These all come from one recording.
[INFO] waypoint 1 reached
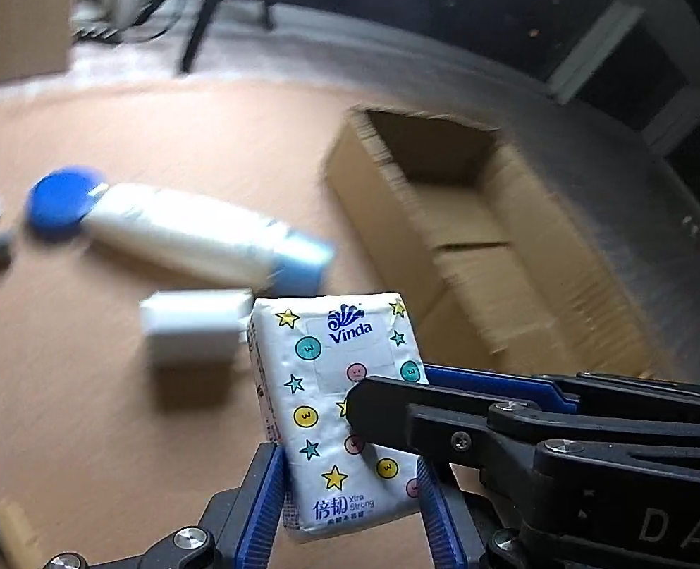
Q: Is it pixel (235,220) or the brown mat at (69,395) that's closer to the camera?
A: brown mat at (69,395)
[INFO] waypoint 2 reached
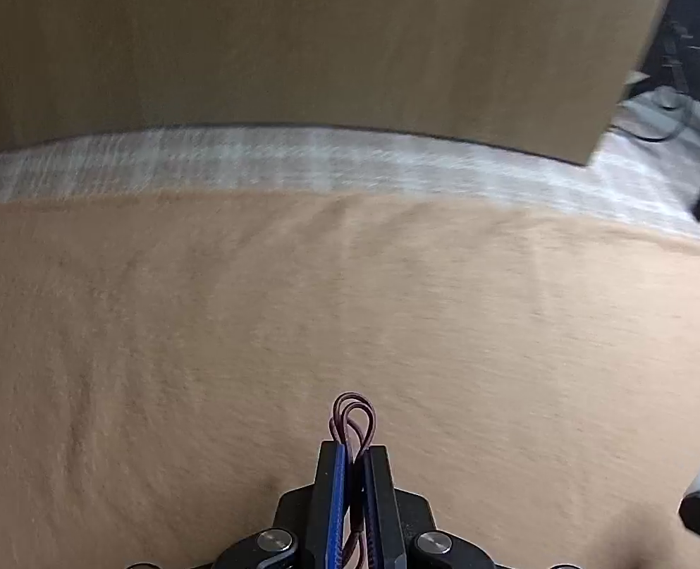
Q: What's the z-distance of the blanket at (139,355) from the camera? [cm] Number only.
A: 16.3
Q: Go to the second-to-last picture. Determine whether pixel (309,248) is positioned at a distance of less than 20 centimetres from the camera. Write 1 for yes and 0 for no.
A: 0
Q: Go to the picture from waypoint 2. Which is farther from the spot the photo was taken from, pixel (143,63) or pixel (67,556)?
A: pixel (143,63)
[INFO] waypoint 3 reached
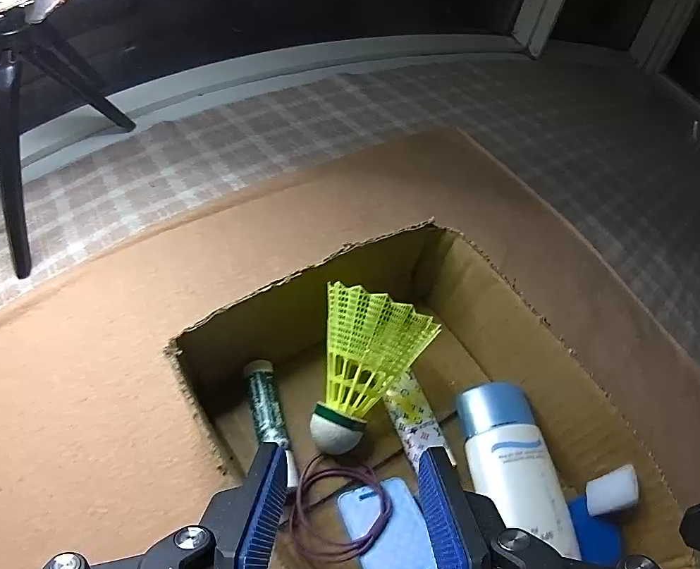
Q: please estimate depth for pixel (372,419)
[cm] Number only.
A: 24.0
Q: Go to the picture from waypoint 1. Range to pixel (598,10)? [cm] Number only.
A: 76.2
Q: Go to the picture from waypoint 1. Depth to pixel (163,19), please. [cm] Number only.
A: 43.4
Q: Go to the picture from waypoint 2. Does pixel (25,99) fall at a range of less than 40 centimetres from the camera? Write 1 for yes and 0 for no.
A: 1
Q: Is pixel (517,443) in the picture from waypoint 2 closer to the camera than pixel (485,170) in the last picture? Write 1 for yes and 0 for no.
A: 1
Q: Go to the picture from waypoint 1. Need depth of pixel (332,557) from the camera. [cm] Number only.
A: 17.7
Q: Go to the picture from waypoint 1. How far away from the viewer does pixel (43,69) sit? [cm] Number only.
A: 30.2
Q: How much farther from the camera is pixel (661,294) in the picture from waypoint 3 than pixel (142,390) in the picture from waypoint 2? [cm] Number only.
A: 21.3
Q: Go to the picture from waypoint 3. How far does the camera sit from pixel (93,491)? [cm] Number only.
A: 18.7
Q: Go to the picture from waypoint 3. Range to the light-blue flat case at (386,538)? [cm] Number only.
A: 19.7
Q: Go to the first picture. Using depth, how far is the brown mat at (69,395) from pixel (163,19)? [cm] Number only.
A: 47.5
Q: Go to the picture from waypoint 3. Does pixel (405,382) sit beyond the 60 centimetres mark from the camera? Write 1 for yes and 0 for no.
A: 0
